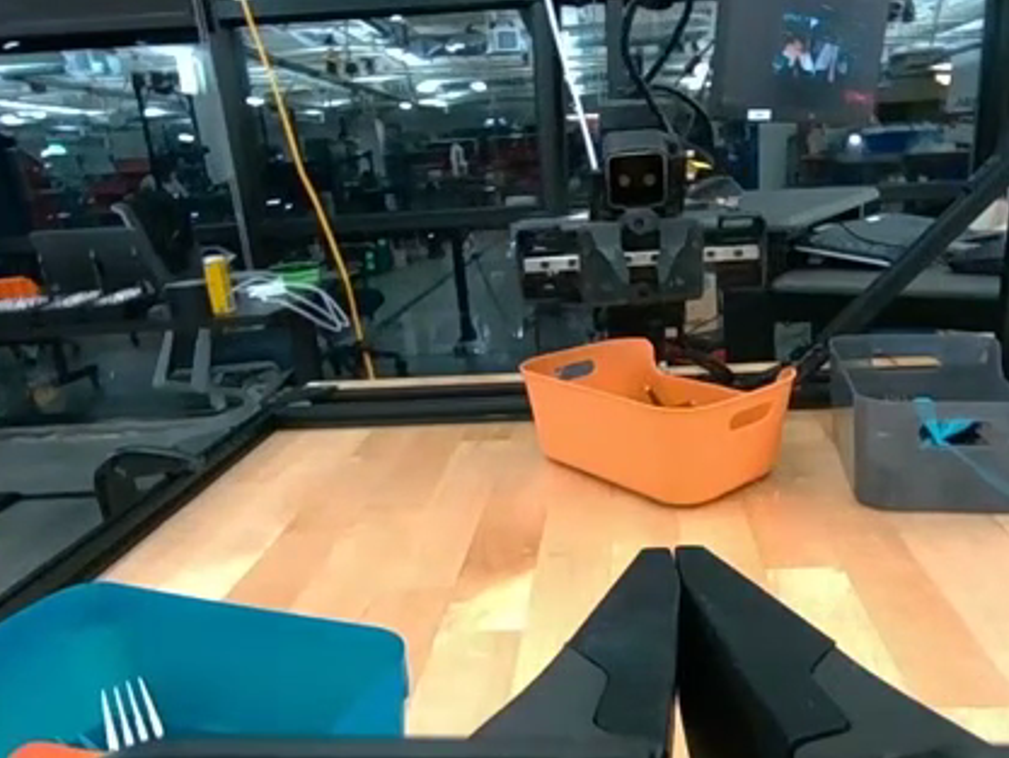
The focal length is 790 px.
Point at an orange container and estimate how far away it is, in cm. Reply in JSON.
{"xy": [671, 434], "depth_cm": 53.0}
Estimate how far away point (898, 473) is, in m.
0.529
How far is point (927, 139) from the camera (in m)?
3.331
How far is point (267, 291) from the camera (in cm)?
209.4
